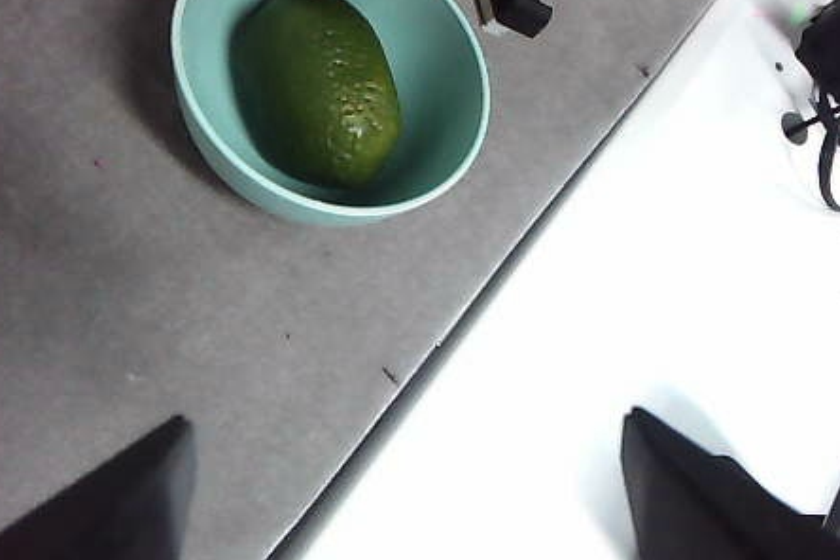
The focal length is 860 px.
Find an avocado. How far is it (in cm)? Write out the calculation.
Position in the image: (318, 84)
Edges: (239, 108), (390, 71)
Apparent size = sqrt((390 - 239)^2 + (108 - 71)^2) = 155 px
Actual size ≈ 6.3 cm
Depth = focal length * actual size / apparent size = 860 * 6.3 / 155 = 35.0 cm
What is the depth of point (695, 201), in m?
0.443
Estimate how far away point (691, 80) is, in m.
0.464
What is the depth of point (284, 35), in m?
0.325
